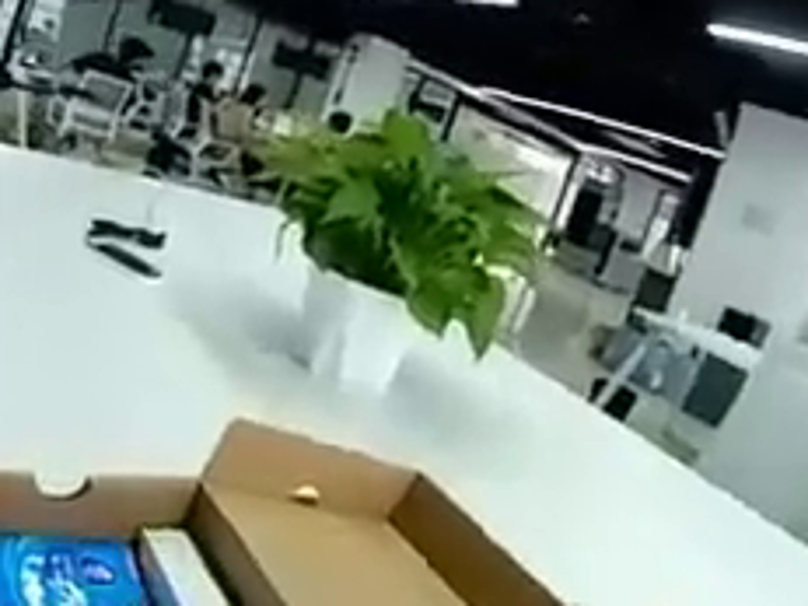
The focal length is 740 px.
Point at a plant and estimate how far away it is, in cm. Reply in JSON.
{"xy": [393, 208], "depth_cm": 83.0}
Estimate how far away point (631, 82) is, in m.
4.933
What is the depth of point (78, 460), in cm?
52.7
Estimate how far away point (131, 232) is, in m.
1.246
